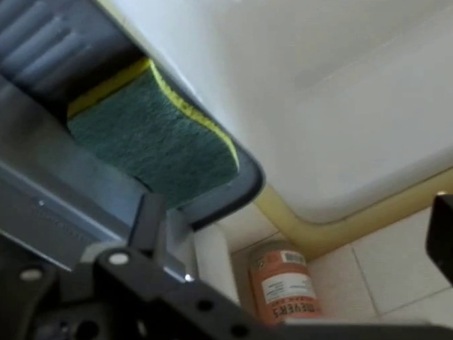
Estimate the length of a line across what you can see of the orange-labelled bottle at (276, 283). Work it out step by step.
True size ≈ 6.8 cm
Opposite edges: (250, 291), (309, 275)
Apparent size = √((309 − 250)² + (291 − 275)²) = 61 px
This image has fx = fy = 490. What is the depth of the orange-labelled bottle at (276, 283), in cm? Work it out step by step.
Depth = focal length × true size / apparent size = 490 × 6.8 / 61 = 54.6 cm
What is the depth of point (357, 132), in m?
0.630
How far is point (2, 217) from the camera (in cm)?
25.5
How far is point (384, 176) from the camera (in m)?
0.585
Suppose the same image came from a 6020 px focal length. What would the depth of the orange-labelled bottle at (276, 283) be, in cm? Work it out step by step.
Depth = focal length × true size / apparent size = 6020 × 6.8 / 61 = 671.1 cm
